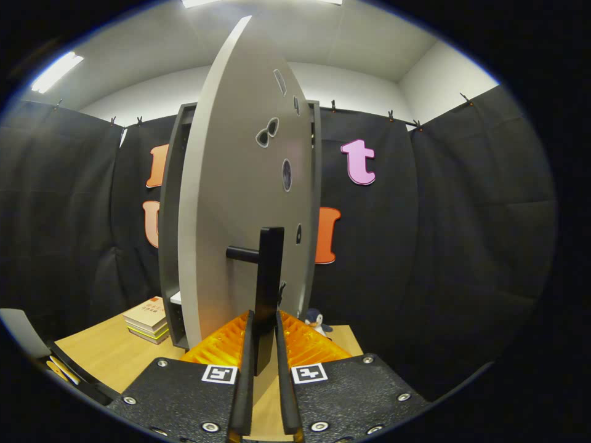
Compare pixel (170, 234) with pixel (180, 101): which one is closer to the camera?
pixel (170, 234)
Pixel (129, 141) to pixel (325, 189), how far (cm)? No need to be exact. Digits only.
126
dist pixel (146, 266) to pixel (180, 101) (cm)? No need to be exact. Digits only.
123
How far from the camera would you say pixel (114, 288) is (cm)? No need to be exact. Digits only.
74
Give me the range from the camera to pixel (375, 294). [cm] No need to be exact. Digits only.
87
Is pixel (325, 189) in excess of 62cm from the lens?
Yes.
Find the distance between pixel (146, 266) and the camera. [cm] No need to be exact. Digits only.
84
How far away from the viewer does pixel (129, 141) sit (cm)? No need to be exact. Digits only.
87
